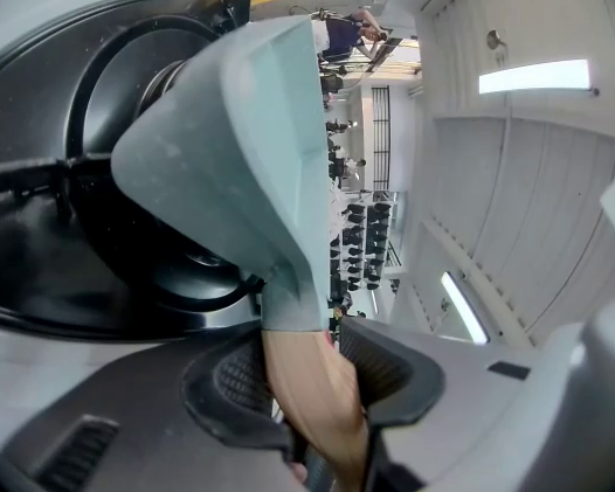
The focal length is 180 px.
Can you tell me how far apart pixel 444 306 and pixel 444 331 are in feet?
2.890

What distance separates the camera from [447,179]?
94.13 inches

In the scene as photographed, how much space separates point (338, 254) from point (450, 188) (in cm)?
226.7

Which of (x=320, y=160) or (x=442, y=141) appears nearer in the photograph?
(x=320, y=160)

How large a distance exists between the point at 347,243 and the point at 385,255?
0.807m

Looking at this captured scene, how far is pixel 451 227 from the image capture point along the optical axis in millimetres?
2474

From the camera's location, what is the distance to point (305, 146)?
0.525ft

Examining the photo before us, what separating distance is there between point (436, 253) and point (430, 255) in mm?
214

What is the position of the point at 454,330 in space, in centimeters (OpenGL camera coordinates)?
(244.0, -146.5, -233.3)

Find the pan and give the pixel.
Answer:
(242, 143)

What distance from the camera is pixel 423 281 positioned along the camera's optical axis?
3.420 meters

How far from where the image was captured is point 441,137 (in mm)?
2239

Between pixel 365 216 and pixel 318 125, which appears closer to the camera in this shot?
pixel 318 125

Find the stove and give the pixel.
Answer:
(78, 236)

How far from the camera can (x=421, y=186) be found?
9.636 feet

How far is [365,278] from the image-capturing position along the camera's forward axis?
11.859 ft

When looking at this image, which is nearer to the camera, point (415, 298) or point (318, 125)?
point (318, 125)

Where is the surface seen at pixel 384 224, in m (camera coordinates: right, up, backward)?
(1.283, 0.342, -2.803)

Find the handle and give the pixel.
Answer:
(315,400)

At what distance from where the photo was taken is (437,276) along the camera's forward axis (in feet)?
9.452
